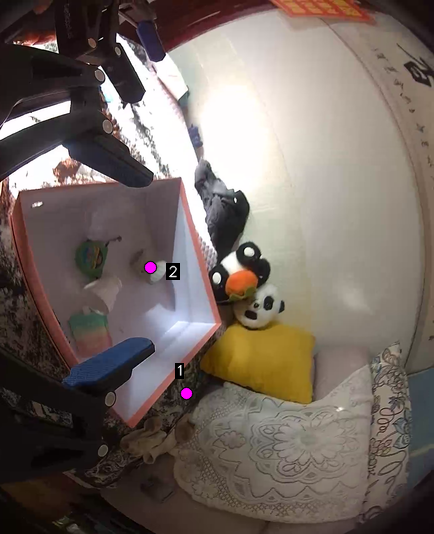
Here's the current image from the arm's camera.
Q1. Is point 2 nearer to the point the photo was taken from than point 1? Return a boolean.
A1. true

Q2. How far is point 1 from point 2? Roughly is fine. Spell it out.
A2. thirty-seven centimetres

